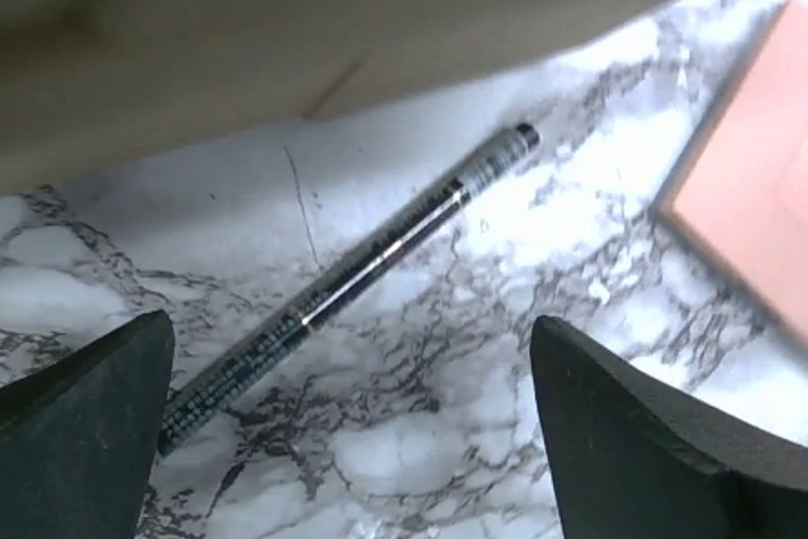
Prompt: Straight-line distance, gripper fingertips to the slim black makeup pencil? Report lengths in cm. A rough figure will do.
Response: 4 cm

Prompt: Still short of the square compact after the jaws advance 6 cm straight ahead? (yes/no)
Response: yes

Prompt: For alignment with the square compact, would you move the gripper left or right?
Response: right

